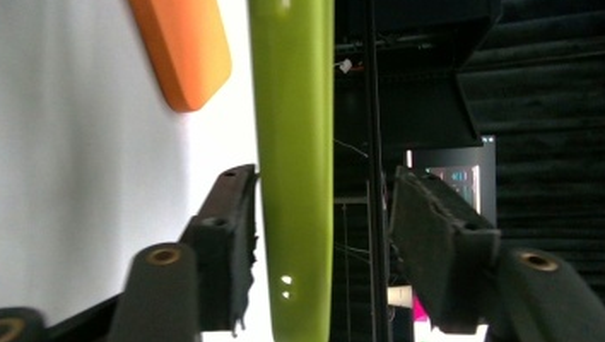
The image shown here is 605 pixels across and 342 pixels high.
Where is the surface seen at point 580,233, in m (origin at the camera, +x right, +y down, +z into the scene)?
(1.564, 0.351, 2.143)

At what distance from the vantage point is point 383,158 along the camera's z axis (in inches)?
58.77

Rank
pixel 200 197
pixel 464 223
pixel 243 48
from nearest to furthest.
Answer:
pixel 464 223
pixel 200 197
pixel 243 48

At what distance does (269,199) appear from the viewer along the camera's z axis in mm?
100

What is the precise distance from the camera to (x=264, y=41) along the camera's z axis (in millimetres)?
89

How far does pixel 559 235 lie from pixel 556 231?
2.6 centimetres

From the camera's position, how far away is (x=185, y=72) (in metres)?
0.182

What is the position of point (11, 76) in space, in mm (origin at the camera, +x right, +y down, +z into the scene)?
(-86, -28, 105)

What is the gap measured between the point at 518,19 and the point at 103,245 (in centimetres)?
238.5

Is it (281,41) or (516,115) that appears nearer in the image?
(281,41)

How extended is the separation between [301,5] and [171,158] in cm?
12.4

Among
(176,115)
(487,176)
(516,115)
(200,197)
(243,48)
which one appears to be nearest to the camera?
(176,115)

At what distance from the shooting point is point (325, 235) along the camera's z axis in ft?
0.356

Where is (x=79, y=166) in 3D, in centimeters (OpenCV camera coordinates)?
(-7.9, -0.2, 12.8)

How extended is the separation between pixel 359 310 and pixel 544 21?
180.0 centimetres

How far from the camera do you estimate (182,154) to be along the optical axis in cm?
19.5

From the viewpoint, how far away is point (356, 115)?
161.2 centimetres

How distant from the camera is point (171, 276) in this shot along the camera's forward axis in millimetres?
57

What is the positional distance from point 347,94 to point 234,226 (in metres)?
1.638

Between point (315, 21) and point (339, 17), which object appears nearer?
point (315, 21)

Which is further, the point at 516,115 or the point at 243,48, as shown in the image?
the point at 516,115

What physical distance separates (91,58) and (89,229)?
0.210ft

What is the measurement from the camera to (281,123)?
95mm
